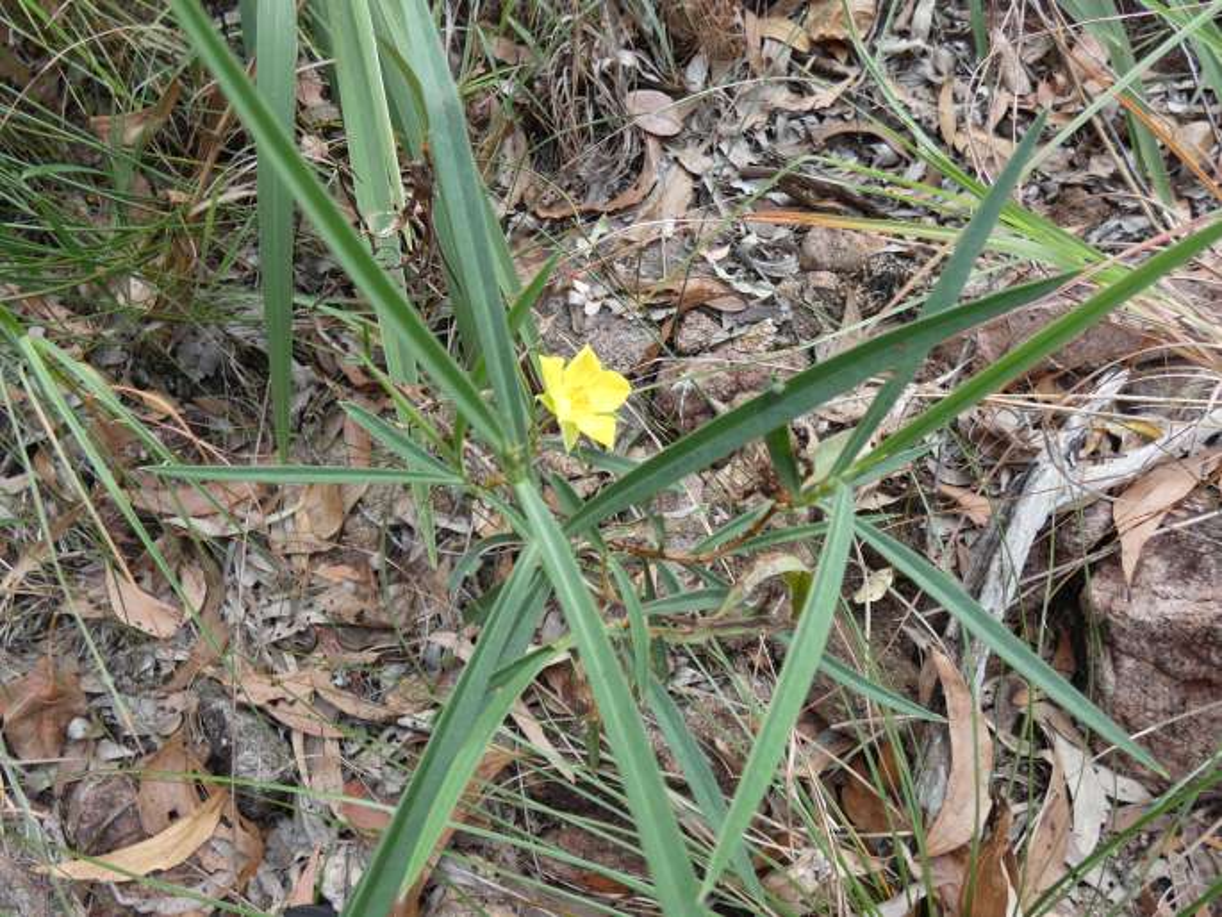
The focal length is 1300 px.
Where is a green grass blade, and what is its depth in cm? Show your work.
Pixel: (798, 402)
Edge pixels: (566, 527), (1065, 277)
Size in the image = sqrt((1065 - 566)^2 + (527 - 277)^2) = 558 px
Actual size: about 20.8 cm
Depth = focal length * actual size / size in the image = 1300 * 20.8 / 558 = 48.5 cm
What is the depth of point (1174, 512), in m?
0.732
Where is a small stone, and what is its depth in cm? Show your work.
Pixel: (1165, 641)
Edge pixels: (1172, 776), (1190, 498)
Size in the image = sqrt((1190 - 1172)^2 + (776 - 498)^2) = 279 px
Actual size: about 15.2 cm
Depth = focal length * actual size / size in the image = 1300 * 15.2 / 279 = 70.8 cm
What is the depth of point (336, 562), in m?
0.834
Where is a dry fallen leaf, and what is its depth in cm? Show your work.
Pixel: (962, 766)
Edge pixels: (953, 664), (960, 846)
Size in the image = sqrt((960 - 953)^2 + (846 - 664)^2) = 182 px
Actual size: about 9.9 cm
Depth = focal length * actual size / size in the image = 1300 * 9.9 / 182 = 70.7 cm
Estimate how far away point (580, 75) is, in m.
0.904
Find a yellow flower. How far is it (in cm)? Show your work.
Pixel: (584, 396)
Edge pixels: (557, 357), (614, 445)
Size in the image = sqrt((614 - 557)^2 + (445 - 357)^2) = 105 px
Actual size: about 4.8 cm
Depth = focal length * actual size / size in the image = 1300 * 4.8 / 105 = 59.4 cm
